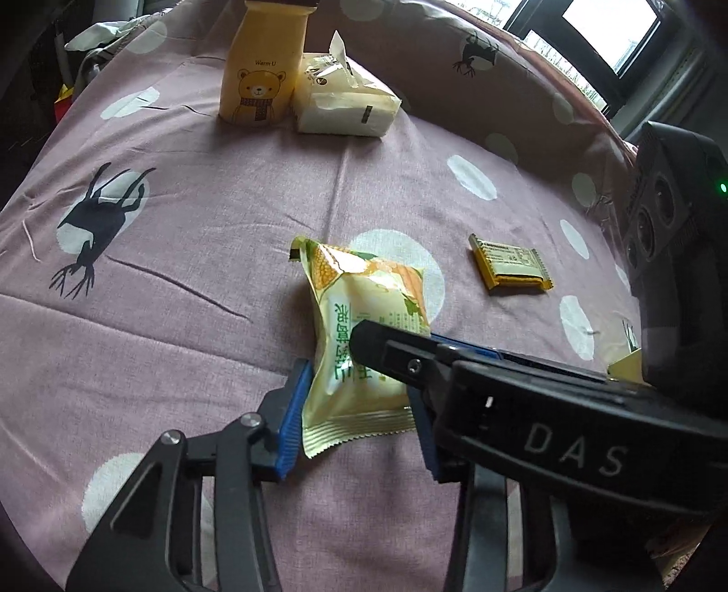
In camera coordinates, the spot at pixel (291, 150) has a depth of 7.6 inches.
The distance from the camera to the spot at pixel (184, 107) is 7.0 inches.
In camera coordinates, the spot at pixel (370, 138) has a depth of 9.4 inches.
